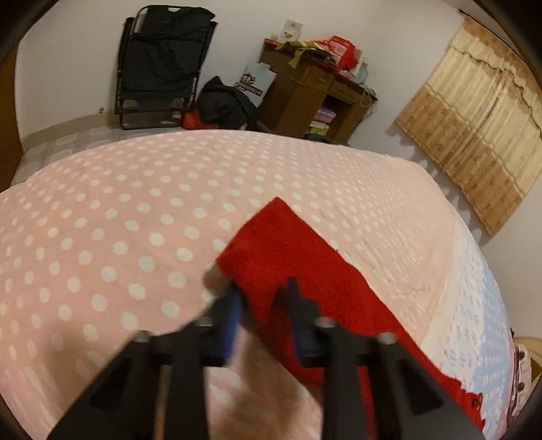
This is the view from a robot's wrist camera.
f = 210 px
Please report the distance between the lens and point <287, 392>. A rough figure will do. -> around 87 millimeters
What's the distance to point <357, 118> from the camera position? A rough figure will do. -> around 1785 millimeters
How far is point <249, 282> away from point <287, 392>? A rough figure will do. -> around 69 millimeters
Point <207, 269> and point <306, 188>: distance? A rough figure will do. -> around 138 millimeters
